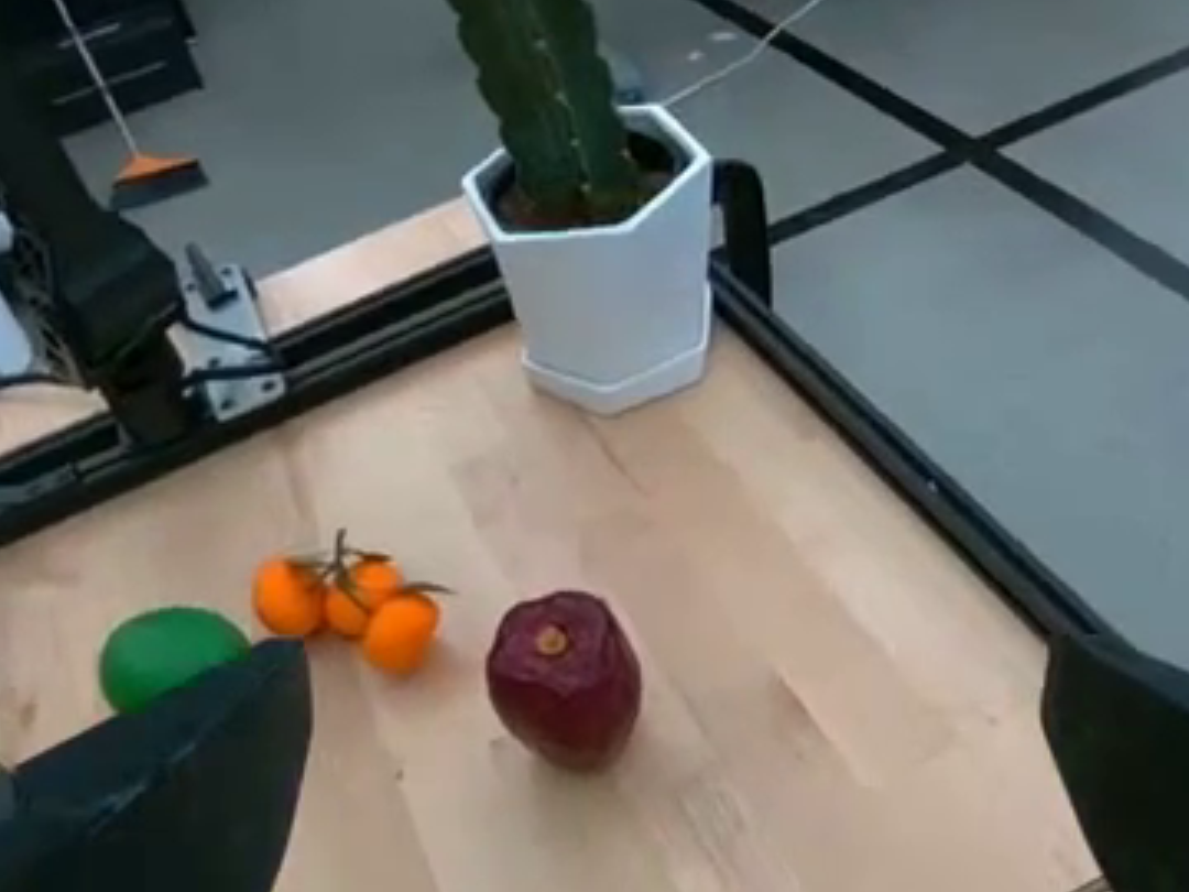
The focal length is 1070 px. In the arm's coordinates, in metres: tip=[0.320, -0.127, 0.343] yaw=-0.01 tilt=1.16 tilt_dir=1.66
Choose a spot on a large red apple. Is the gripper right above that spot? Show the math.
Large red apple: at (563, 669)
Going straight down, the gripper lands: below the picture
Error right in the picture ~ -0.076 m
Error up in the picture ~ 0.206 m
Picture right, in the arm's axes = (cos(yaw), sin(yaw)) = (cos(-0.01), sin(-0.01)) = (1.000, -0.010)
Picture up, in the arm's axes = (-sin(yaw), cos(yaw)) = (0.010, 1.000)
Move = error right * picture right + error up * picture up = -0.076 * (1.000, -0.010) + 0.206 * (0.010, 1.000) = (-0.074, 0.207) m
New position = tip + move = (0.320, -0.127) + (-0.074, 0.207) = (0.246, 0.080) m
Distance to move = sqrt((-0.074)**2 + 0.207**2) = 0.220 m
Lined up (within 0.02 m)? 0.220 >= 0.02, so no
